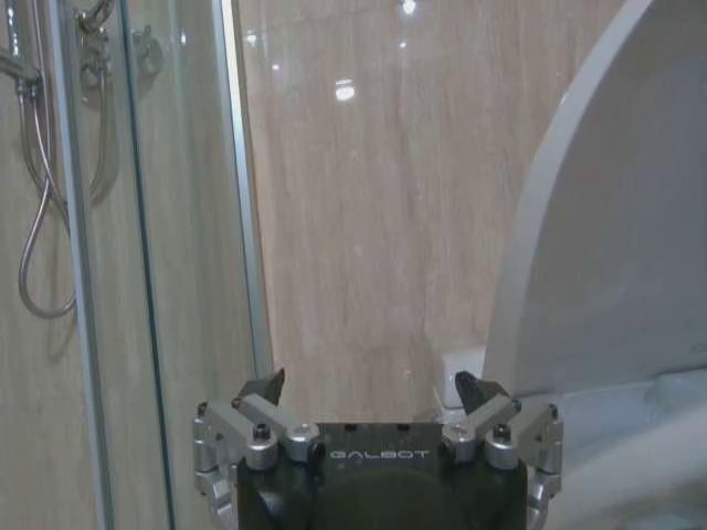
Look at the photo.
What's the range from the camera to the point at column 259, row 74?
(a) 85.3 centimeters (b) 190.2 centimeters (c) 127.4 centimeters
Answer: (a)
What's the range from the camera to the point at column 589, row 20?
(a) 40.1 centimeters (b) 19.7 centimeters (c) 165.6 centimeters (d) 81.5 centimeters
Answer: (d)
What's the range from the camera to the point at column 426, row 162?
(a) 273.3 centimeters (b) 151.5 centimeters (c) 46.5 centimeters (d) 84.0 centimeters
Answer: (d)
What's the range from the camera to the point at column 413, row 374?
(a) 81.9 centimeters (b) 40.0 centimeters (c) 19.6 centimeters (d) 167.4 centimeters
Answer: (a)
